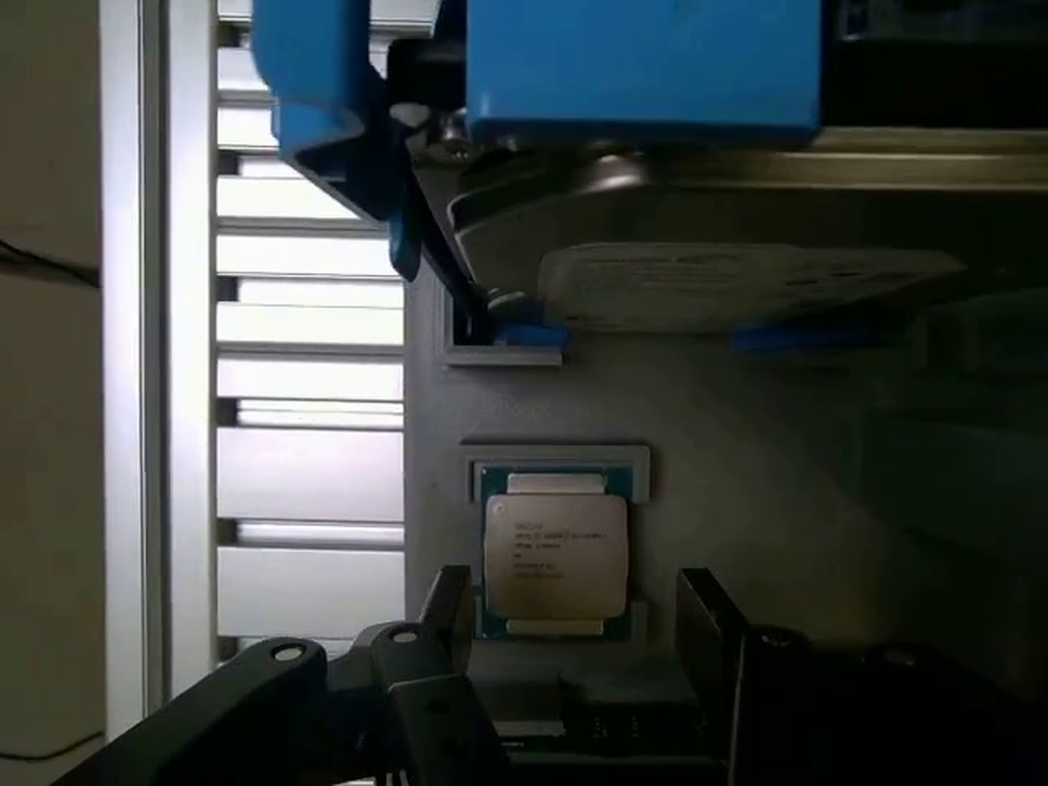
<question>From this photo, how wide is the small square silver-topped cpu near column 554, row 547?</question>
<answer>Something like 4.1 centimeters.</answer>
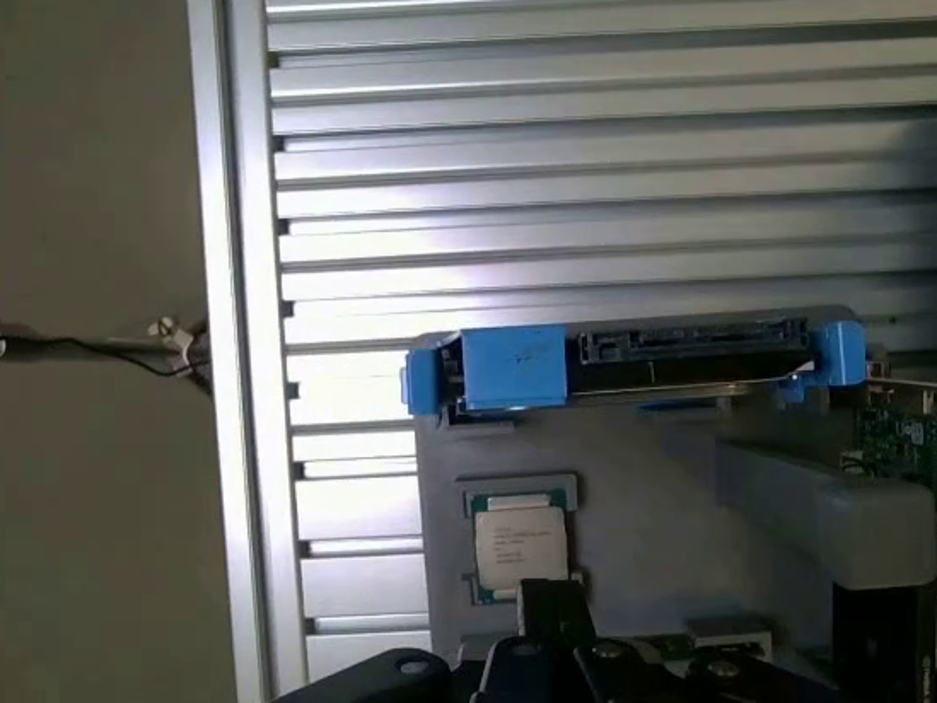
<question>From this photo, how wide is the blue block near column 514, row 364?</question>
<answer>Something like 2.5 centimeters.</answer>
